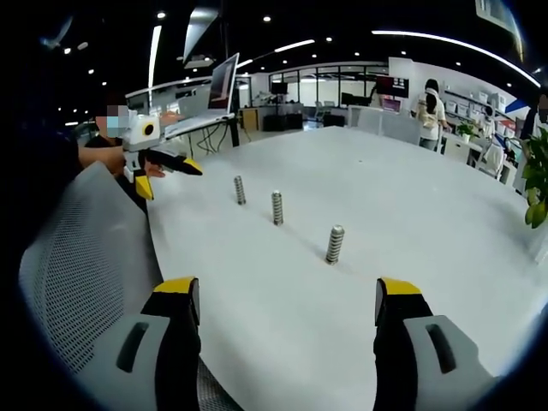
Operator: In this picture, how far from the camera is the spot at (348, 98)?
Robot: 421 centimeters.
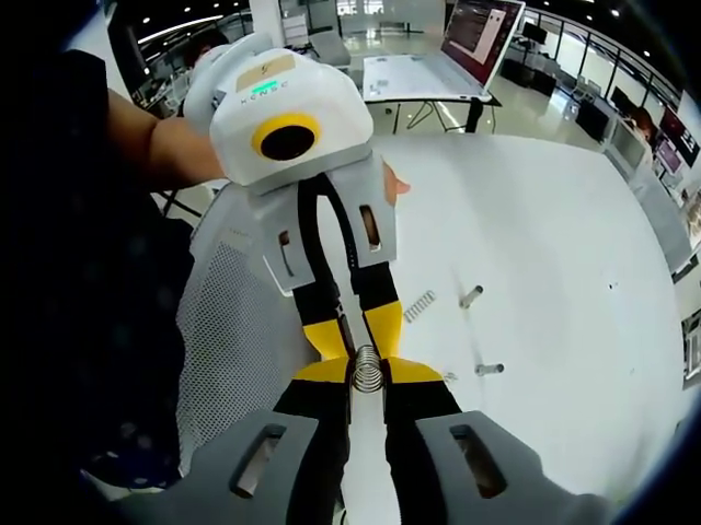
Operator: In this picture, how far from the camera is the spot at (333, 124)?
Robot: 8 centimeters.
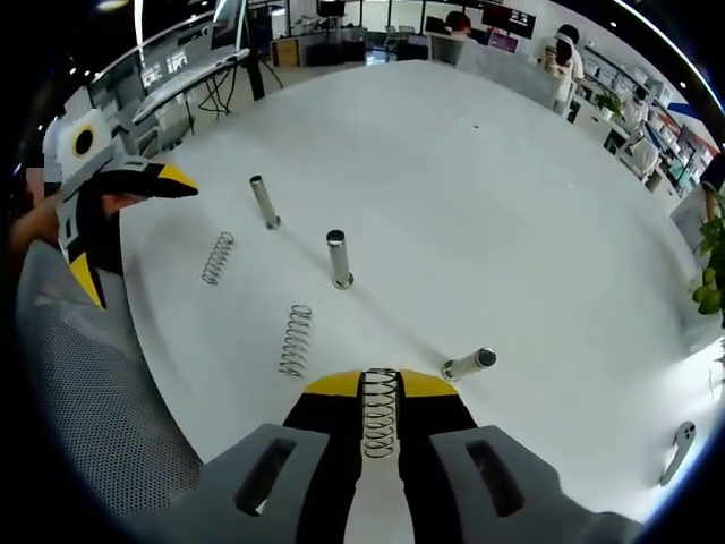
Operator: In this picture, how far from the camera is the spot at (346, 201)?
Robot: 25 centimeters.
